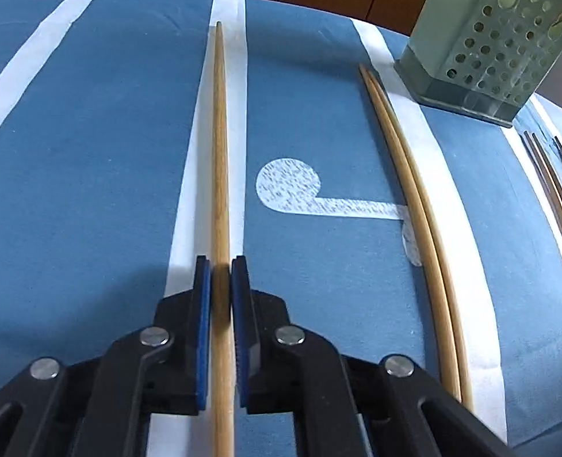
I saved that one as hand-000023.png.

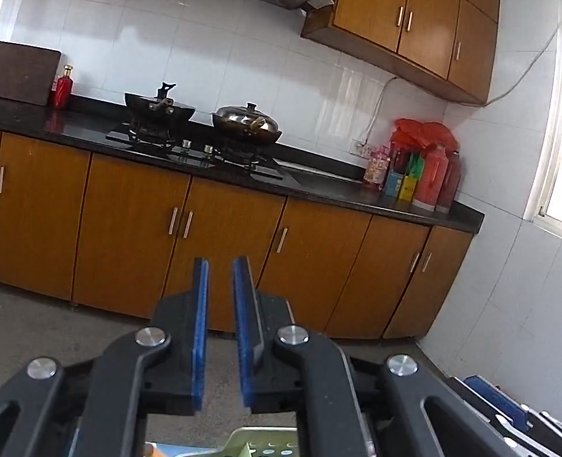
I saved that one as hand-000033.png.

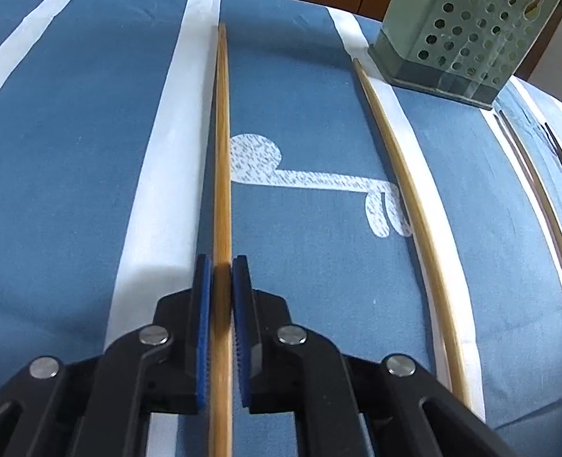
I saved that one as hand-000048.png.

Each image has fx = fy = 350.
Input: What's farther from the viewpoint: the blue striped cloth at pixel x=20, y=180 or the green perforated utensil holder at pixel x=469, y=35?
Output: The green perforated utensil holder is further.
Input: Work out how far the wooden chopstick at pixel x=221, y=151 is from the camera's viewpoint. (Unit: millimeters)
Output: Its depth is about 155 millimeters.
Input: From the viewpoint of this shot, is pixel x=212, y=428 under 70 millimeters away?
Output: nope
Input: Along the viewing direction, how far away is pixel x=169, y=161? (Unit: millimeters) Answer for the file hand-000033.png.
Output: Approximately 1171 millimeters.
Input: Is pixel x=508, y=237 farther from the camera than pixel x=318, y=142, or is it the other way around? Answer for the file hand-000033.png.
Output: Farther: pixel x=318, y=142
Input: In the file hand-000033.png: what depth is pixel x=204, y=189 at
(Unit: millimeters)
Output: Roughly 1248 millimeters from the viewpoint.
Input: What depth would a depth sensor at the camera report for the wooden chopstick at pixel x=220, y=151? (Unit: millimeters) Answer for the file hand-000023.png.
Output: I'd estimate 157 millimeters.
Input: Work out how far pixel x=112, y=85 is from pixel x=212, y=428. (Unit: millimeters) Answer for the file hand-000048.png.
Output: Close to 175 millimeters.
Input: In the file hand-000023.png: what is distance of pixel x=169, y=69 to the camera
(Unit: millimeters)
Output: 186 millimeters, roughly.
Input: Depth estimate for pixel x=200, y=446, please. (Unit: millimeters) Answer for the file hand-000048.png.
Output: 97 millimeters.
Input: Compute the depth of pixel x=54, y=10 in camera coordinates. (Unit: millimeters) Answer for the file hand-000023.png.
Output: I'd say 196 millimeters.
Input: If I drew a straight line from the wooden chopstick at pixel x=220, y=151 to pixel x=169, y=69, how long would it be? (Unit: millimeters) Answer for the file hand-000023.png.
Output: approx 75 millimeters
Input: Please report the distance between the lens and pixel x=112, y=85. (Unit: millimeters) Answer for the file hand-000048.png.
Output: About 167 millimeters.
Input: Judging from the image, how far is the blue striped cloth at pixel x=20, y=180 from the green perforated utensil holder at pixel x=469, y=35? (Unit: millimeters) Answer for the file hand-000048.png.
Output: They're about 296 millimeters apart.
